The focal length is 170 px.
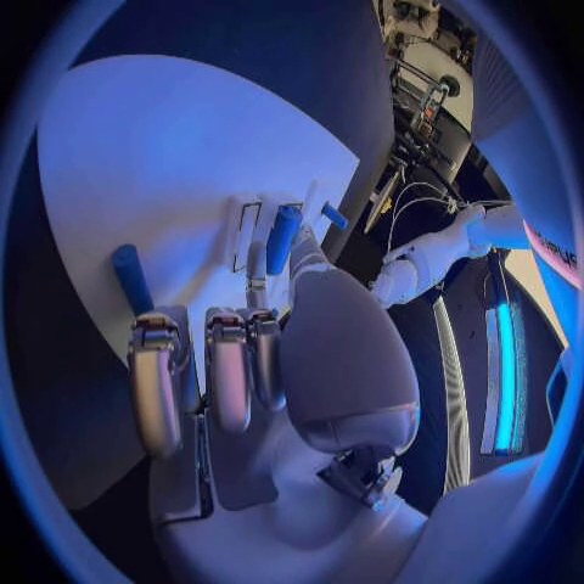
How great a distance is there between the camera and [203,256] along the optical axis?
4.68 inches

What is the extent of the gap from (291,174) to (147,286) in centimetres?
14.7

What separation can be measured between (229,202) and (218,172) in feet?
0.076

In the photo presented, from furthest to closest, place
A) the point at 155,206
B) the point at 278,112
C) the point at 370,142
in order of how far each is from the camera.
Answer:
the point at 370,142
the point at 278,112
the point at 155,206

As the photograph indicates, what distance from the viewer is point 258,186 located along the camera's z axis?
0.125 m

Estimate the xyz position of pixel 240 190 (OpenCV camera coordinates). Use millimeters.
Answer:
(-37, -61, 112)

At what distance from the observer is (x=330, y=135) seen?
0.510 ft

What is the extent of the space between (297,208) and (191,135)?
107mm

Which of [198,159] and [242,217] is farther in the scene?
[242,217]

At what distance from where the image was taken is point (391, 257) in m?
0.357

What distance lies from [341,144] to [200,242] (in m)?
0.207

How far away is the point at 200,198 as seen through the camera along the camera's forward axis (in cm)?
9.0

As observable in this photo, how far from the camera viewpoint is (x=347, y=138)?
18.7 cm

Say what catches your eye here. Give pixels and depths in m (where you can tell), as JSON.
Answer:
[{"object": "blue cylinder", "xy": [282, 237], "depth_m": 0.145}, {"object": "blue peg", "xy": [130, 276]}, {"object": "board", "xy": [159, 158], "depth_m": 0.056}]

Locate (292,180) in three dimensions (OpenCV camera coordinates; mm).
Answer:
(4, -92, 155)

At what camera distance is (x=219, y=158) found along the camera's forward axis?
84 millimetres

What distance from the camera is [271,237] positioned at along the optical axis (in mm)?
147
